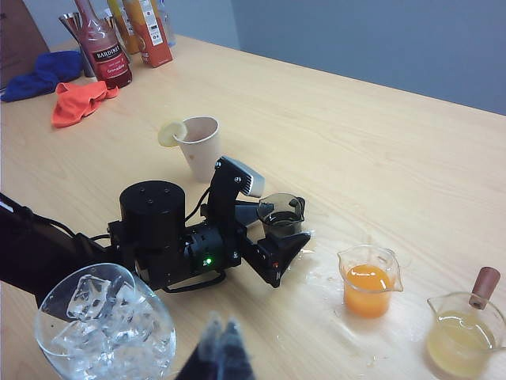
Operator: A person stands in front of the camera, facing it. Which of their hands, right or left, is farther from the ice-filled goblet?
[A] left
[B] right
Robot: A
Operator: To drag the ice-filled goblet toward the centre of the photo, which way should it be pulled, left or right?
[A] right
[B] left
Robot: A
